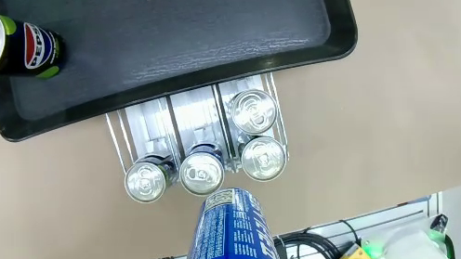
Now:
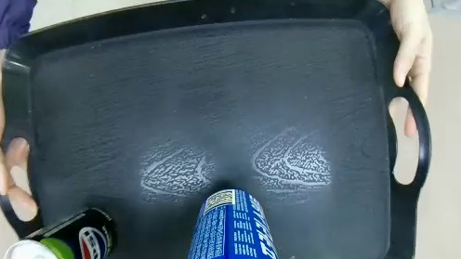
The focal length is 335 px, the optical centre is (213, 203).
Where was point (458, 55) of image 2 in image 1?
out of view
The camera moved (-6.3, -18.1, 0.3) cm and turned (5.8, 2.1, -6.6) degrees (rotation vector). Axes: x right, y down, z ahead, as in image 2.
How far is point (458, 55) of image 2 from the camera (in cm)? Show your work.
Match in image 1: out of view, so can't triangulate
Depth: about 43.8 cm
